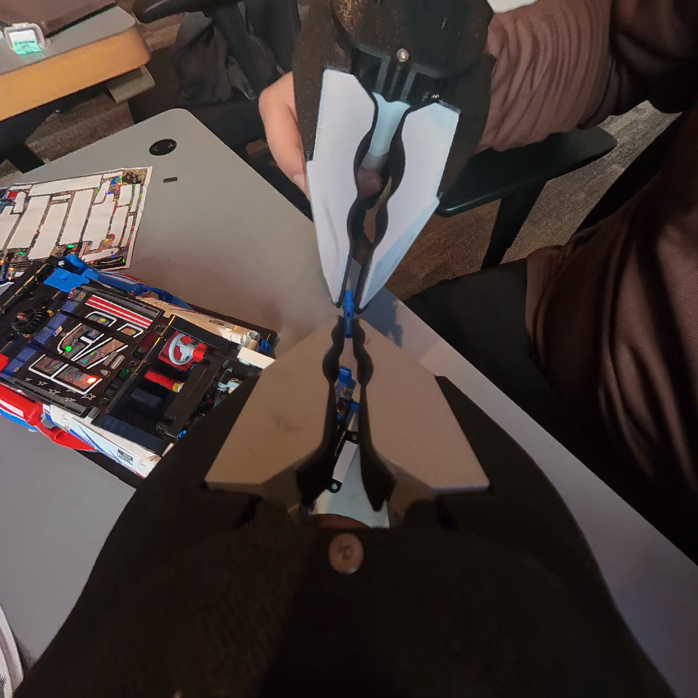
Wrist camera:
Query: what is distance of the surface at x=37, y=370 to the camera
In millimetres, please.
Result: 173
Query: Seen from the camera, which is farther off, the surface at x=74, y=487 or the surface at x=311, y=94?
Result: surface at x=74, y=487
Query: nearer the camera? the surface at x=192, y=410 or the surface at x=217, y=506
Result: surface at x=217, y=506
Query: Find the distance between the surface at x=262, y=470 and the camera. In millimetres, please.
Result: 67
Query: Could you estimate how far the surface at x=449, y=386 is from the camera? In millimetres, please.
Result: 92
